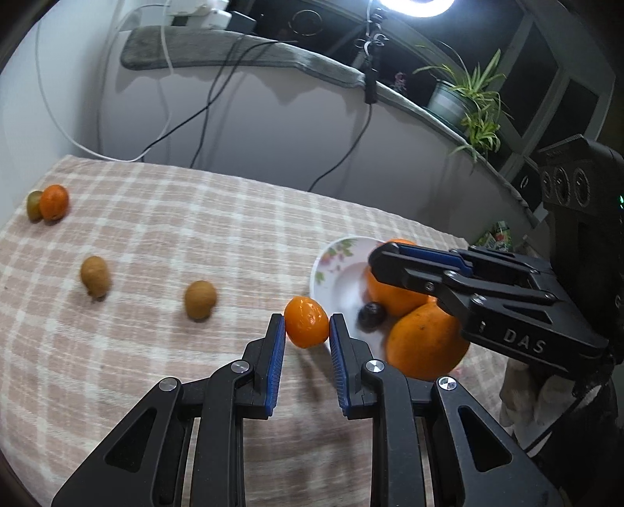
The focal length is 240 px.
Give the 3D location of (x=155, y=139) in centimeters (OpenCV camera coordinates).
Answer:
(-28.6, -22.7, 34.2)

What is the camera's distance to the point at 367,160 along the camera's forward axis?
471 millimetres

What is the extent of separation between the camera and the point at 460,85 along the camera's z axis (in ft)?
1.30

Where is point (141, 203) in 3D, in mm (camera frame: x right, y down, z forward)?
(-175, -59, 205)

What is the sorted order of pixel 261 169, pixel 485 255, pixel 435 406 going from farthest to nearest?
pixel 261 169 → pixel 485 255 → pixel 435 406

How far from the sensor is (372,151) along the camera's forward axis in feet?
1.49

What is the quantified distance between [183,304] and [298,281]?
10.5 centimetres

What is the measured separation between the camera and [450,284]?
3.94 inches

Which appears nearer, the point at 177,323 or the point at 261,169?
the point at 177,323

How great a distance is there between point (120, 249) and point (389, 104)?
0.48 meters

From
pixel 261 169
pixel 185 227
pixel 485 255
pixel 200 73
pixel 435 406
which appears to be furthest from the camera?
pixel 261 169

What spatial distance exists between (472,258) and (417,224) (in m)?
0.32

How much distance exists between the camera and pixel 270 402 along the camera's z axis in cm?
6.8

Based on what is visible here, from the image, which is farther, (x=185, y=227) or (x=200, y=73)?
(x=200, y=73)

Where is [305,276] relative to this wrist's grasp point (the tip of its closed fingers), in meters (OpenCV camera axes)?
(-0.001, -0.019, 0.099)

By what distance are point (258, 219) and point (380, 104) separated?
33.7 cm

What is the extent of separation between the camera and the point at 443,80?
41.1 cm

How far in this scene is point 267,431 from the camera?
124 millimetres

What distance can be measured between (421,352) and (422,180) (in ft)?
1.67

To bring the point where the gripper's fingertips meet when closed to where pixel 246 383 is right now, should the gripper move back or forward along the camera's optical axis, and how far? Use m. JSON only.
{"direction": "back", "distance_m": 0.058}

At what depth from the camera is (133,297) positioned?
5.76 inches

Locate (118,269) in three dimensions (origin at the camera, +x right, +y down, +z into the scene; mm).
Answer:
(-156, 8, 153)

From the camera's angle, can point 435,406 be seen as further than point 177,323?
No

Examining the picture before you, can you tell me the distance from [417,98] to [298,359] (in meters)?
1.28

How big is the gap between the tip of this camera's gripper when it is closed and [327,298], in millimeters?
63

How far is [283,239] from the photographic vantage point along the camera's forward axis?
0.25m

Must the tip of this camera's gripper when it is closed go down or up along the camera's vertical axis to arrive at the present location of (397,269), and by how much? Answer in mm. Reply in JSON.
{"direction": "up", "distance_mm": 29}
